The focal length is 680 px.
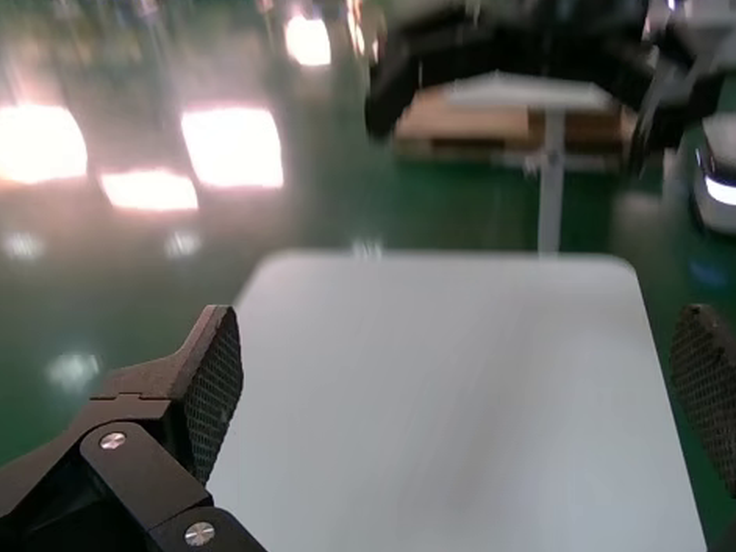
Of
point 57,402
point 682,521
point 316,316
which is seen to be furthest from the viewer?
point 57,402

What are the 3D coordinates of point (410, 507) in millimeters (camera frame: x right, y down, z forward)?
(41, 220, 641)

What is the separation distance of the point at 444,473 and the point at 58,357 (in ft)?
5.24

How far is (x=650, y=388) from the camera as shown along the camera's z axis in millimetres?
766

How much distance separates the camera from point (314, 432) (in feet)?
2.37

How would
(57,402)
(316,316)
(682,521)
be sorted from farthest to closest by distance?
(57,402) → (316,316) → (682,521)

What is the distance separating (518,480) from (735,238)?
1.82 metres

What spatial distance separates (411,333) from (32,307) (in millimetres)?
1707

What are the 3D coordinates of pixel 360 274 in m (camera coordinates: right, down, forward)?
(-0.010, -0.002, 0.967)

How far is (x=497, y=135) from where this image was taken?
279.9 centimetres

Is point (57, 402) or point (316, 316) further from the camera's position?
point (57, 402)

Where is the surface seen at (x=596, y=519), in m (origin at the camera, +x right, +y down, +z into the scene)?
(0.214, 0.229, 0.621)

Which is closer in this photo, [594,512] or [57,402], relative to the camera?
[594,512]

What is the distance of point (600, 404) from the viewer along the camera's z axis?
2.455 feet

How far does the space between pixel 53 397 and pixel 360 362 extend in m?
1.31

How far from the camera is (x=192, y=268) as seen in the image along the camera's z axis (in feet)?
7.61

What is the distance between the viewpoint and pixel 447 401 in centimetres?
75.7

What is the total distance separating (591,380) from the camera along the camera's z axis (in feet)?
2.56

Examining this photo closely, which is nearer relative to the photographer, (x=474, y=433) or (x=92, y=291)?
(x=474, y=433)

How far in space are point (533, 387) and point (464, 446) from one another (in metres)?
0.12

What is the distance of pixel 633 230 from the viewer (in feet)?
7.18

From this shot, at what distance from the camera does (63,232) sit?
2.54 metres

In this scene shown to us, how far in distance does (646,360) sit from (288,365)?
1.414ft
